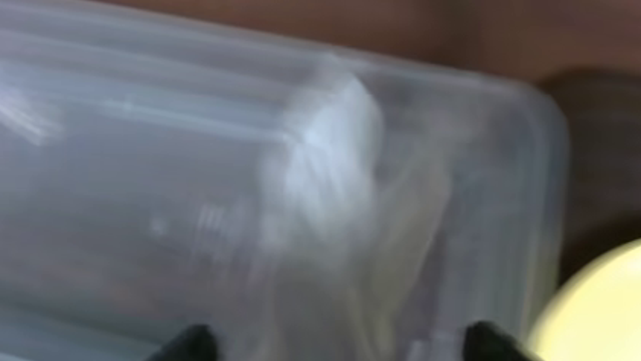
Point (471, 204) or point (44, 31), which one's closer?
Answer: That's point (471, 204).
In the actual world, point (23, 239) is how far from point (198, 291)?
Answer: I'd say 3.9 inches.
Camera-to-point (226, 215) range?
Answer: Depth: 10.1 inches.
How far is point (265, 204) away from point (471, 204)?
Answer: roughly 4.1 inches
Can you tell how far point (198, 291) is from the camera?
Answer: About 9.8 inches from the camera.
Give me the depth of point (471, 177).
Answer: About 9.8 inches.
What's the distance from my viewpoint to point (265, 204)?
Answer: Approximately 10.1 inches.
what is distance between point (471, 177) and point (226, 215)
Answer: My estimate is 5.0 inches.
